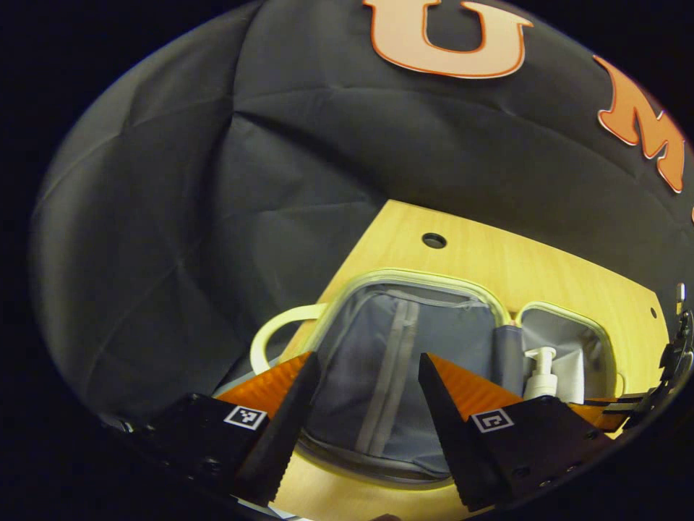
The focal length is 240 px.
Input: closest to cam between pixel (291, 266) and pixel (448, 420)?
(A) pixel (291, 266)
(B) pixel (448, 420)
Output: B
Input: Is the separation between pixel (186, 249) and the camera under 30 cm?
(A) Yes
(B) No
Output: B
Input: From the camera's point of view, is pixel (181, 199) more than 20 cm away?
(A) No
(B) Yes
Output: B
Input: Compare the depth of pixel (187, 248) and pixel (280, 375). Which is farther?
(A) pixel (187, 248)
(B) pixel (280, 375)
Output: A
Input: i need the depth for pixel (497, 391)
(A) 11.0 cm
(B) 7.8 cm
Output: B
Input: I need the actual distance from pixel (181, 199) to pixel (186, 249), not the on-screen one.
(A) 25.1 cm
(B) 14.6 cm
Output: B
